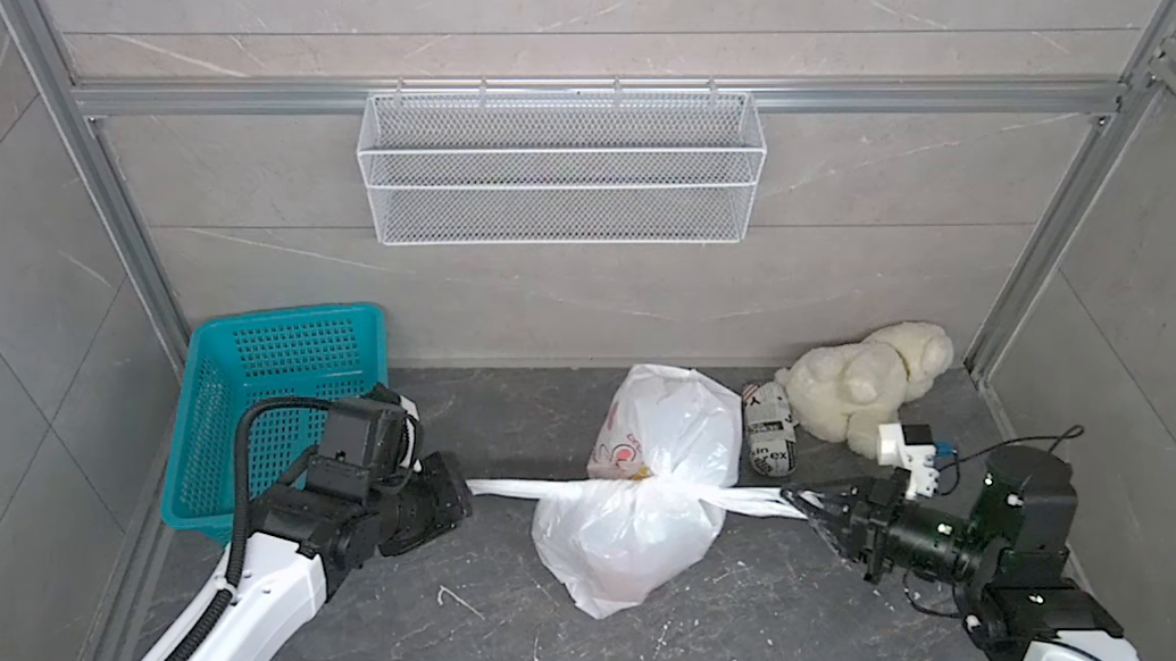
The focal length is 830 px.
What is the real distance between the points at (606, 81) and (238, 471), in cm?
60.3
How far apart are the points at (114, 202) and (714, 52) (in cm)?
73.6
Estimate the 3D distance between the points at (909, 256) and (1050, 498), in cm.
60.2
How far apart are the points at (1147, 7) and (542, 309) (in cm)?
76.7
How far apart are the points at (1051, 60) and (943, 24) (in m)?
0.139
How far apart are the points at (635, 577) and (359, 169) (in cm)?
51.1
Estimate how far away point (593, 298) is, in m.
1.180
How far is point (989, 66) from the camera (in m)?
0.920
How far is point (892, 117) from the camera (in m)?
0.968
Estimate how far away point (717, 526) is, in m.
0.776
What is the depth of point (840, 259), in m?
1.134
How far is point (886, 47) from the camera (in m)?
0.906
